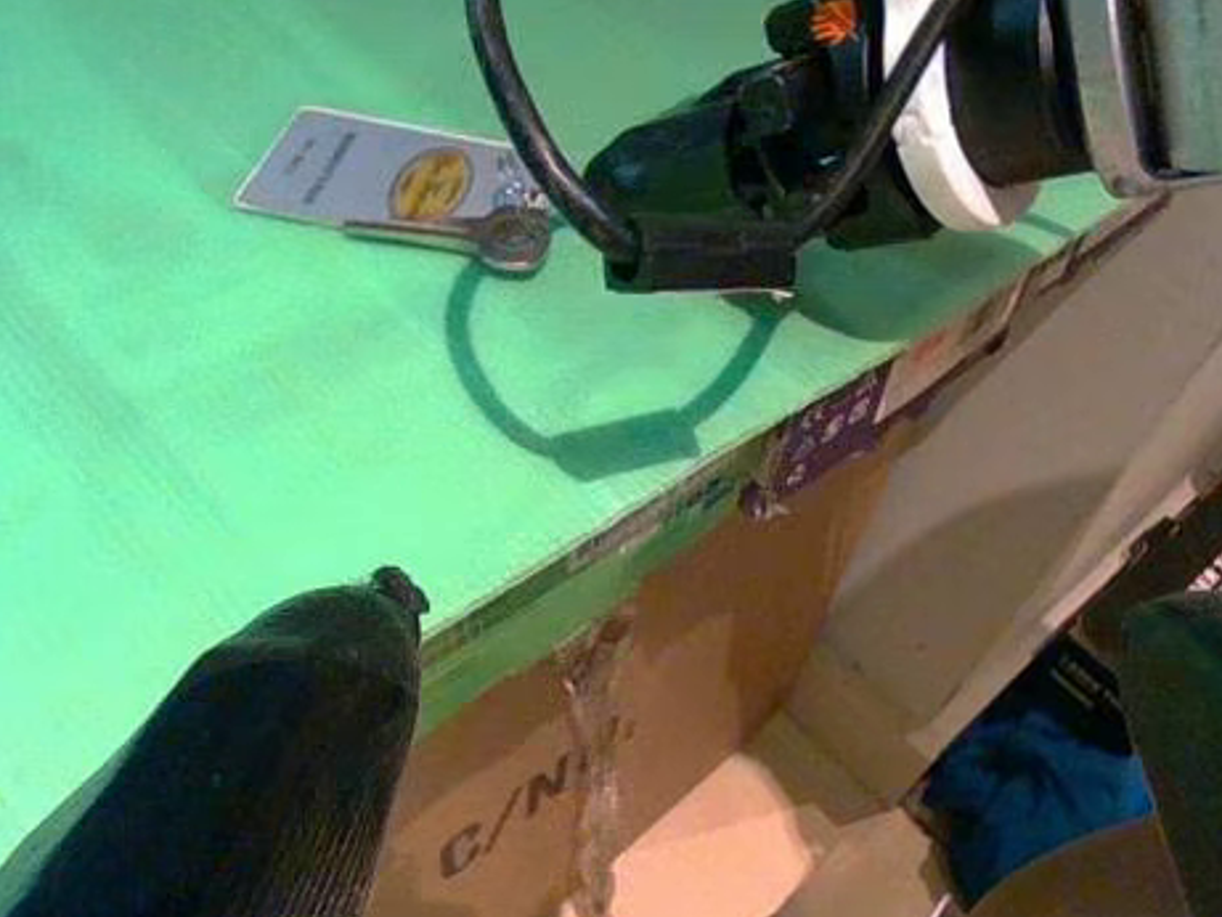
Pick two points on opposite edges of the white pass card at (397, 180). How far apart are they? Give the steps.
True span ≈ 7.9 cm
Endpoints: (266, 155), (529, 205)
Apparent span = √((529 - 266)² + (205 - 155)²) = 268 px
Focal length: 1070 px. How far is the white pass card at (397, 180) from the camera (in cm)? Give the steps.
Distance = focal length · true span / apparent span = 1070 · 7.9 / 268 = 31.5 cm
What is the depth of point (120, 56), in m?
0.33
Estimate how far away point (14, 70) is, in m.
0.32
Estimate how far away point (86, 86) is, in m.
0.32
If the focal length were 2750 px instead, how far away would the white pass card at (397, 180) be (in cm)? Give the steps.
Distance = focal length · true span / apparent span = 2750 · 7.9 / 268 = 81.1 cm
